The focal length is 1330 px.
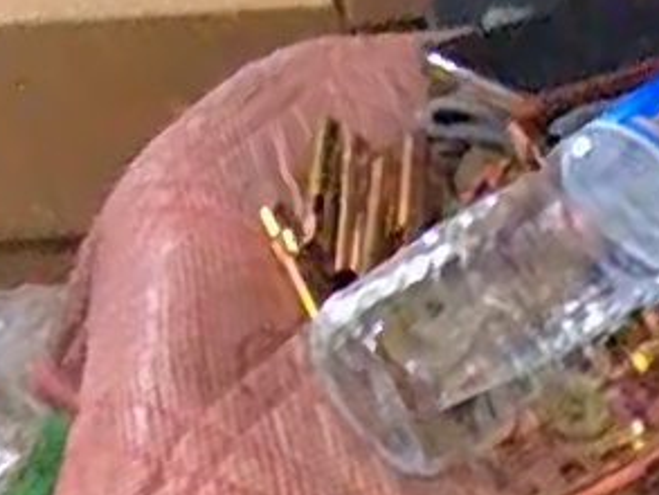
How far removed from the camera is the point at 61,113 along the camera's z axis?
886mm

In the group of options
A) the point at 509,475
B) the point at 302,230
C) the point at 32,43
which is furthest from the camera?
the point at 32,43

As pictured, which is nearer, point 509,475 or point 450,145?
point 509,475

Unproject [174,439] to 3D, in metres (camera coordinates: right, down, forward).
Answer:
(-0.050, 0.062, 0.422)

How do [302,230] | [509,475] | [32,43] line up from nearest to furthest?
[509,475] → [302,230] → [32,43]

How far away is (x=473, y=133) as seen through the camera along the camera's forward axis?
541mm

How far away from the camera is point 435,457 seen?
410 millimetres

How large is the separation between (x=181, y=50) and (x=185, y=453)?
500mm

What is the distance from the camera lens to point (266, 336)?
18.23 inches

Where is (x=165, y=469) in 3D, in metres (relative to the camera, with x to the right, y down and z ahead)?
(-0.052, 0.070, 0.416)

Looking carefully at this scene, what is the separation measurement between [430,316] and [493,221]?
0.04 meters

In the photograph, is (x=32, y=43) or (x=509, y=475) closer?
(x=509, y=475)

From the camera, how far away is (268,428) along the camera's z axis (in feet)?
1.40

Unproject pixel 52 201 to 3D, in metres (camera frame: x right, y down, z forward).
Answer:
(-0.190, -0.032, 0.916)

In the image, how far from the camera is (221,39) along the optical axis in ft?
2.86

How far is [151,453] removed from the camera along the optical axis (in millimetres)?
422

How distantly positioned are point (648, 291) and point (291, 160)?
167 mm

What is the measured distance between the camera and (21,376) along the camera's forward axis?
88.4cm

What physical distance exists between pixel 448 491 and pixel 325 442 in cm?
4.3

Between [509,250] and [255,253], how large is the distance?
0.10 meters

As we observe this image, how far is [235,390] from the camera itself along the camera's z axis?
441 mm

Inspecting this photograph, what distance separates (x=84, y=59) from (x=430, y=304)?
49.3 cm
